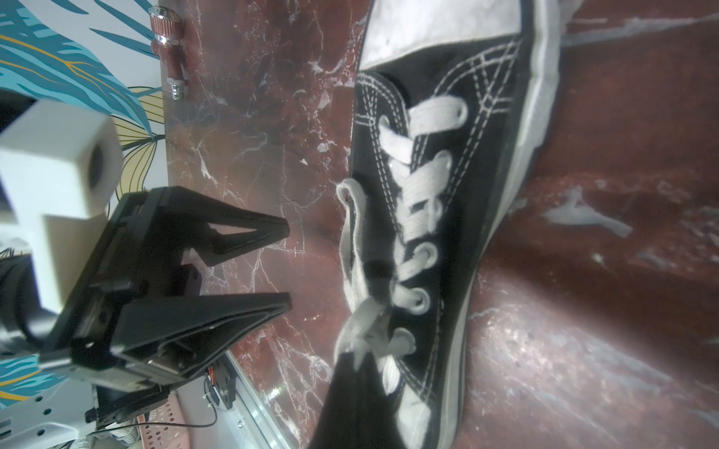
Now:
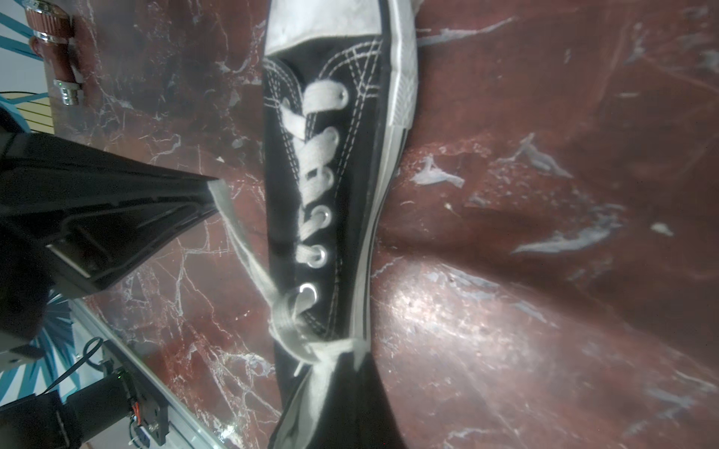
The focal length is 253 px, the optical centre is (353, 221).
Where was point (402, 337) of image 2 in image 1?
[500, 397]
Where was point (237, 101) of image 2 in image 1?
[327, 104]
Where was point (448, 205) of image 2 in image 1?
[598, 257]
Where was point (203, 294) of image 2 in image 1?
[275, 288]
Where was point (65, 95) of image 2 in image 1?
[174, 91]
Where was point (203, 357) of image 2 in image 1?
[270, 345]
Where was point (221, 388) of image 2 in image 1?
[285, 379]
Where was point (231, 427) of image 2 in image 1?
[291, 417]
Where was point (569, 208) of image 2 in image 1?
out of view
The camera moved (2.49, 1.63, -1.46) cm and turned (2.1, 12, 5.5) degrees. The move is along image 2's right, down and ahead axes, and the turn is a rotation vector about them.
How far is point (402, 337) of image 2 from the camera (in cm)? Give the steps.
In image 1: (500, 397)
Lens distortion: small, but non-square pixels can throw off triangulation
Depth ~ 15.4 cm
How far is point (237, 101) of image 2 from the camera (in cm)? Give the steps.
In image 1: (327, 104)
Lens distortion: small, but non-square pixels can throw off triangulation
Depth ~ 19.7 cm
